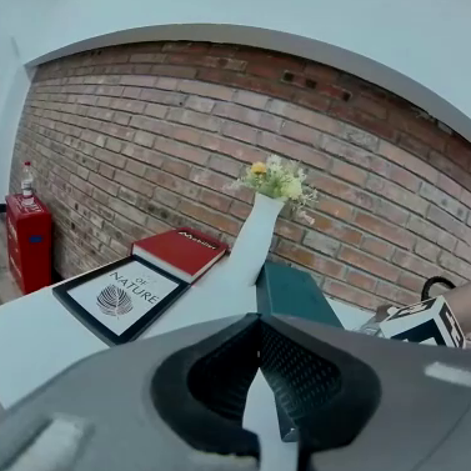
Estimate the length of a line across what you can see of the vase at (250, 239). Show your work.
Real span: about 8.4 cm
Edge pixels: (239, 235), (269, 247)
Span in the image = sqrt((269 - 239)^2 + (247 - 235)^2) = 32 px
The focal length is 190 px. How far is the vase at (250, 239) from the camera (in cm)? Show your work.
Depth = focal length * real span / span in the image = 190 * 8.4 / 32 = 49.9 cm
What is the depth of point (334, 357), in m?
0.054
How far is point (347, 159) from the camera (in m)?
0.522
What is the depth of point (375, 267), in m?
0.540
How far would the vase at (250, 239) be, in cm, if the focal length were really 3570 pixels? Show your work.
Depth = focal length * real span / span in the image = 3570 * 8.4 / 32 = 937.1 cm
